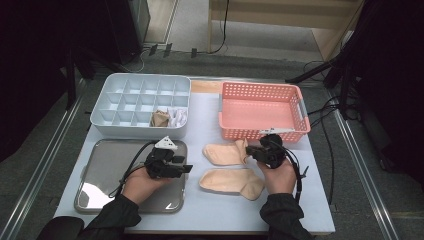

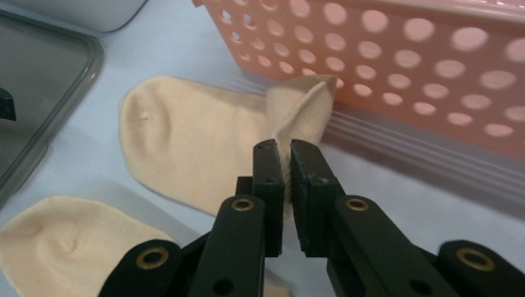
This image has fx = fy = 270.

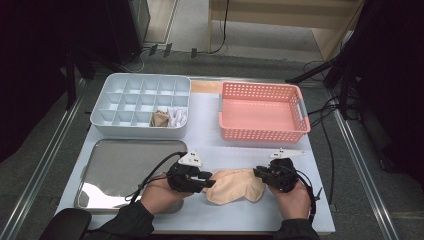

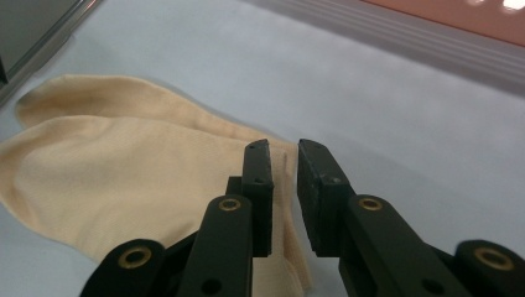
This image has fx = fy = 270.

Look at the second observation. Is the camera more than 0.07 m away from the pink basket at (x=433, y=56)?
yes
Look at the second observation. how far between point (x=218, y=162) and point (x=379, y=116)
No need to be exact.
approx. 0.10 m
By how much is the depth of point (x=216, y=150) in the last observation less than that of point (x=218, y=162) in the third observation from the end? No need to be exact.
0.04 m
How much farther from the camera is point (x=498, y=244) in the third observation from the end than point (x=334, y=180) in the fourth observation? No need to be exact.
0.05 m
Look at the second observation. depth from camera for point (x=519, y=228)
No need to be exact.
approx. 0.12 m
